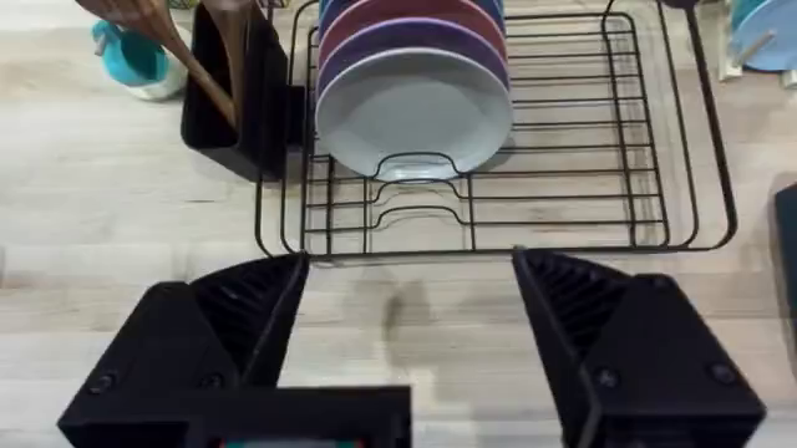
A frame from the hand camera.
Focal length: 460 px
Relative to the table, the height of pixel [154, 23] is 16.7 centimeters.
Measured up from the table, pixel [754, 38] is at 4.9 centimeters.
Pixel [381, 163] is 3.8 centimeters above the table.
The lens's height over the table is 46.3 centimeters.
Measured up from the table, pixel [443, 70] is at 13.3 centimeters.
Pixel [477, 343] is 0.0 centimeters above the table.
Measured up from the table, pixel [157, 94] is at 1.5 centimeters.
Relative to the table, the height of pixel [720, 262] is 0.0 centimeters.
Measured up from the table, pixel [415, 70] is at 13.4 centimeters.
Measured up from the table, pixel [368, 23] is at 16.5 centimeters.
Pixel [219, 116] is 8.4 centimeters above the table.
